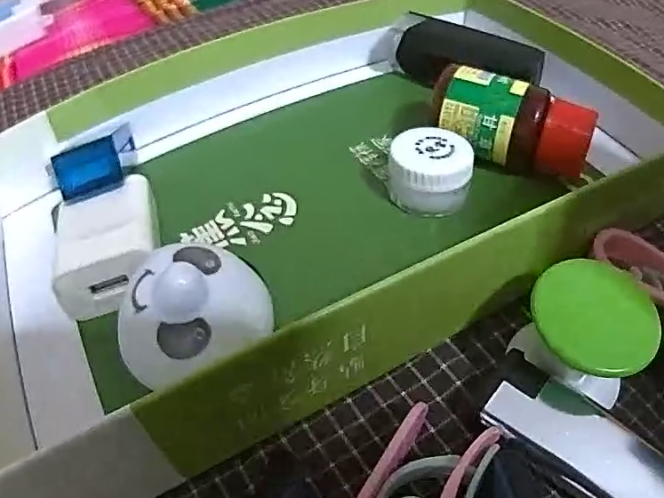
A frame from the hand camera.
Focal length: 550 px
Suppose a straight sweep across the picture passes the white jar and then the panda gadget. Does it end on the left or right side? left
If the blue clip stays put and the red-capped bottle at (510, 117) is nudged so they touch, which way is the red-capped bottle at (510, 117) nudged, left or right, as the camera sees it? left
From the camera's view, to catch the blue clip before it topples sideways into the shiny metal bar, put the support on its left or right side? right
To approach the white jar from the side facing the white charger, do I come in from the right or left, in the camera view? left
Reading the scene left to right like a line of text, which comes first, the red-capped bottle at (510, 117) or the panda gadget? the panda gadget
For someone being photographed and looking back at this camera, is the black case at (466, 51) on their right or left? left
